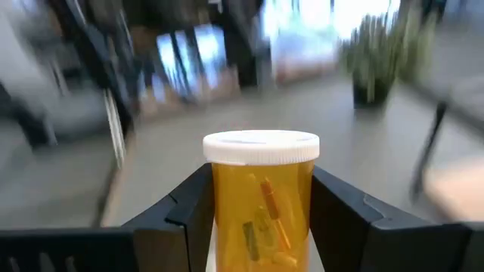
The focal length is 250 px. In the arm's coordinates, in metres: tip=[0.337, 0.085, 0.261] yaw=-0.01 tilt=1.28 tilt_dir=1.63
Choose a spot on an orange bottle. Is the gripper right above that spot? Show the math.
Orange bottle: pixel (262, 199)
Going straight down, the gripper lands at: (264, 177)
Error right in the picture: about 0.000 m
Error up in the picture: about -0.023 m
Picture right, in the arm's axes = (cos(yaw), sin(yaw)) = (cos(-0.01), sin(-0.01)) = (1.000, -0.010)
Picture up, in the arm's axes = (-sin(yaw), cos(yaw)) = (0.010, 1.000)
Move = error right * picture right + error up * picture up = 0.000 * (1.000, -0.010) + (-0.023) * (0.010, 1.000) = (0.000, -0.023) m
Goal = tip + move = (0.337, 0.085) + (0.000, -0.023) = (0.337, 0.062) m
Distance to move = sqrt(0.000^2 + (-0.023)^2) = 0.023 m
Lined up (within 0.02 m)? 0.023 >= 0.02, so no
